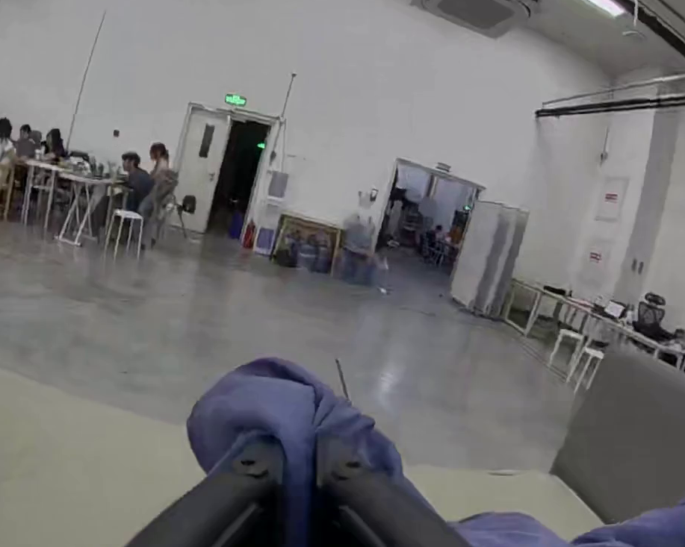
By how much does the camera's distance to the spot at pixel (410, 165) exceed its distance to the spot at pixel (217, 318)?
3.75 m.

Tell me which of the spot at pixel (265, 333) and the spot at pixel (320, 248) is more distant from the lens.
The spot at pixel (320, 248).

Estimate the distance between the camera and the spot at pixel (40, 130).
5.79 m.

